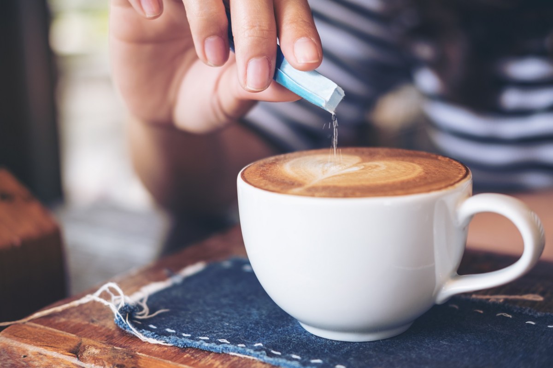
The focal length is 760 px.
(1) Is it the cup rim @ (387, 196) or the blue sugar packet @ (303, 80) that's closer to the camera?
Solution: the cup rim
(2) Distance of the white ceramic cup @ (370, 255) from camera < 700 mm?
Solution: yes
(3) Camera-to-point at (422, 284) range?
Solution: about 306 mm
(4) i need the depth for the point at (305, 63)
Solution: about 328 mm
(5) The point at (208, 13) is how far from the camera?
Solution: about 352 mm
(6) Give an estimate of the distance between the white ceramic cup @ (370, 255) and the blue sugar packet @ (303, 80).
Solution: about 86 mm
